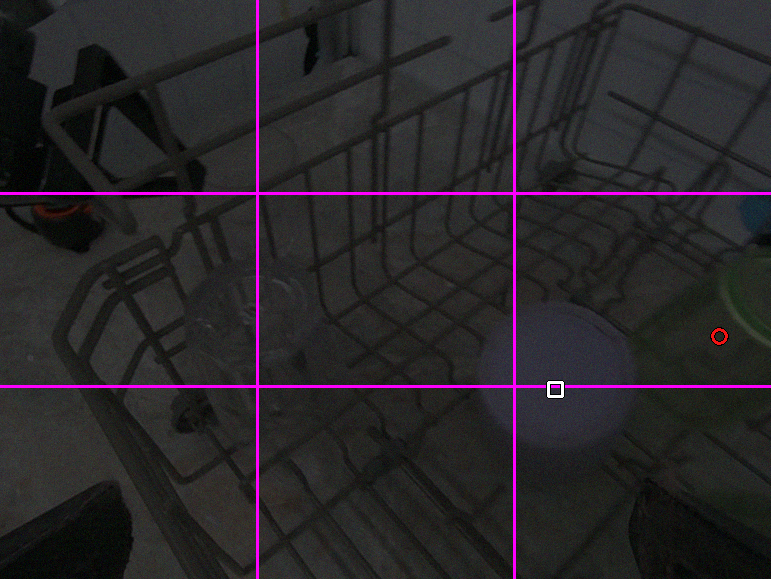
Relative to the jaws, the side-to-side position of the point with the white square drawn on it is 7 cm to the right.
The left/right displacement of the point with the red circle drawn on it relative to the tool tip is 18 cm to the right.
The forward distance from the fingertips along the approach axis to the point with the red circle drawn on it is 17 cm.
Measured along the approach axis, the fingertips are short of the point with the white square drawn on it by 10 cm.
